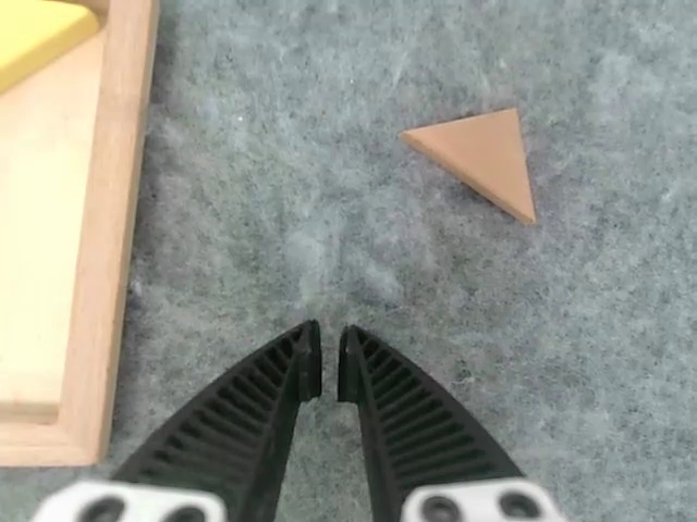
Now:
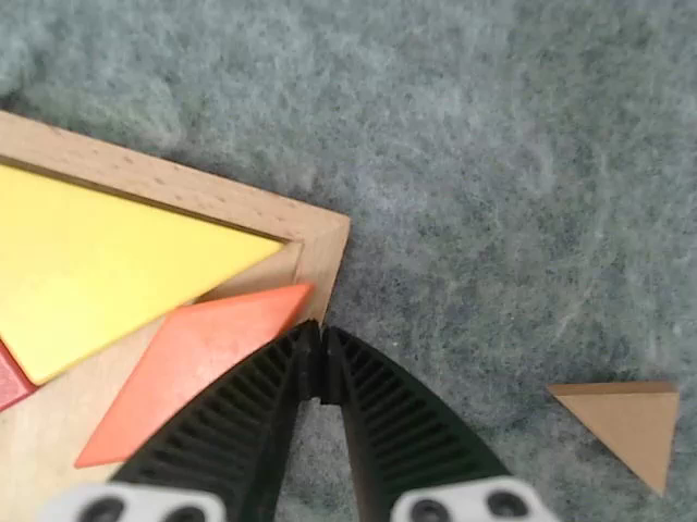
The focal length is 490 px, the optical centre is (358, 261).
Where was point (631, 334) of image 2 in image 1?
[465, 80]
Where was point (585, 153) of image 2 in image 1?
out of view
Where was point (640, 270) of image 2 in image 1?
[456, 20]
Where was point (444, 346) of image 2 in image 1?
[291, 116]
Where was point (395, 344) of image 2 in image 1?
[240, 118]
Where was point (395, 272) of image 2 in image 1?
[224, 47]
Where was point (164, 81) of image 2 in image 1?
out of view
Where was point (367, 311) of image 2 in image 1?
[204, 89]
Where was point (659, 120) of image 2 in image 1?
out of view
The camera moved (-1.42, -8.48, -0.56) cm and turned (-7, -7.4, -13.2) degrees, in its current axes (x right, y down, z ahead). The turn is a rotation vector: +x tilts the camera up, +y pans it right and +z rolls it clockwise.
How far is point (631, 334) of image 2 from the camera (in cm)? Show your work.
Match in image 1: (465, 80)
Lens distortion: small
Corrected for the turn = (465, 80) rotated by (7, 7.4, 13.2) degrees = (591, 39)
Shift in y = 39 - 334 = -295 px
Pixels from centre = 39 - 261 = -222 px
Depth = (focal length * move down - pixels from centre * move ahead) / shift = (490 * (-8.48) - (-222) * (-0.56)) / (-295) = (-4155.2 - 124.32) / (-295) = -4279.52 / (-295) = 14.5 cm
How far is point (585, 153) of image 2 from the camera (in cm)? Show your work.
Match in image 1: out of view, so can't triangulate
Estimated depth ~ 14.0 cm
